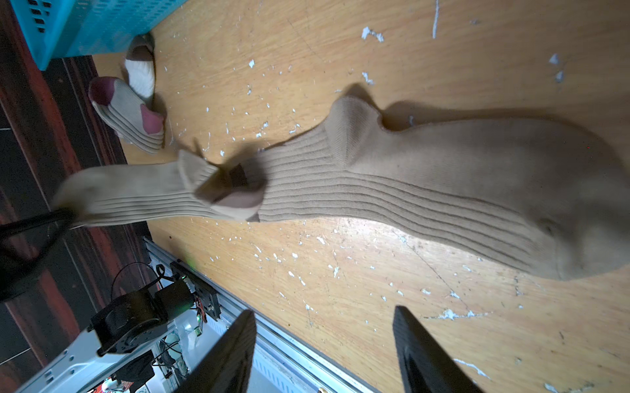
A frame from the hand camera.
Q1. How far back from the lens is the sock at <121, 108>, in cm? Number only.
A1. 35.7

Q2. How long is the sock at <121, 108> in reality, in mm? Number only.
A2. 156

